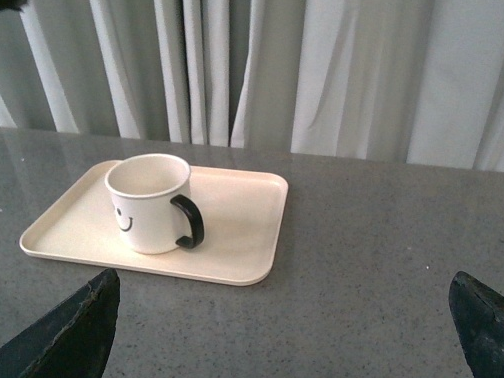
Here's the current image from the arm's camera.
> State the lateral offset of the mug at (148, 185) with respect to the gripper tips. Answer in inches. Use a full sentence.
The lateral offset of the mug at (148, 185) from the gripper fingertips is 5.5 inches left.
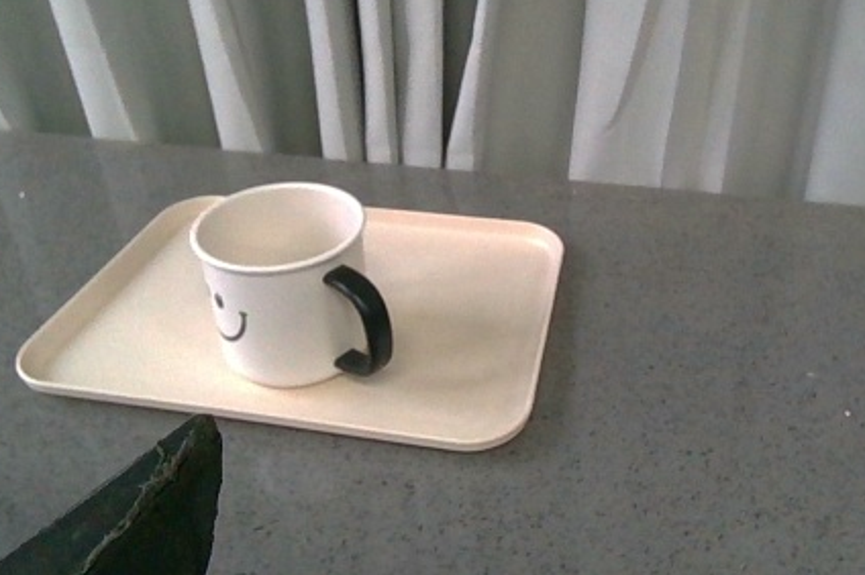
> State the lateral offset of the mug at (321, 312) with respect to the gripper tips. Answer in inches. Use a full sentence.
The lateral offset of the mug at (321, 312) from the gripper fingertips is 3.9 inches left.
